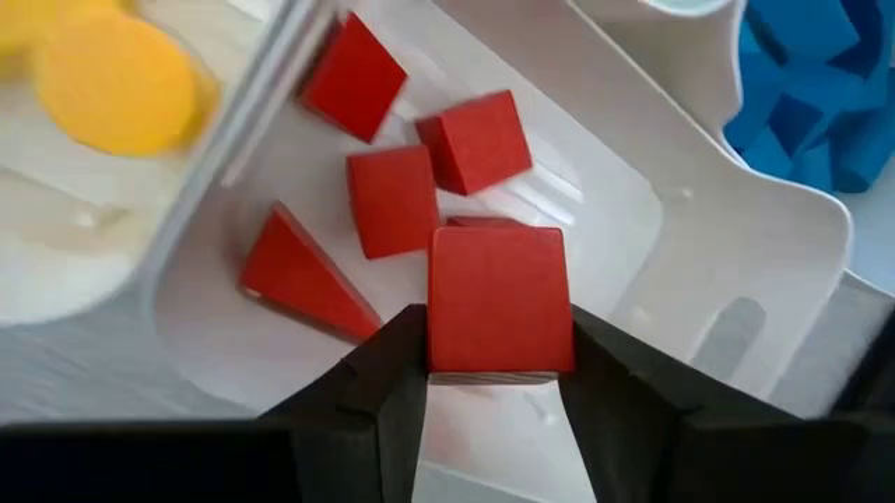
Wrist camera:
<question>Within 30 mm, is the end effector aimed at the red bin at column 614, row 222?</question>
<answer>No.</answer>
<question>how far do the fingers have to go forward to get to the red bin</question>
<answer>119 mm.</answer>
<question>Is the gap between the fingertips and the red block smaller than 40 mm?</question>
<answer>Yes.</answer>
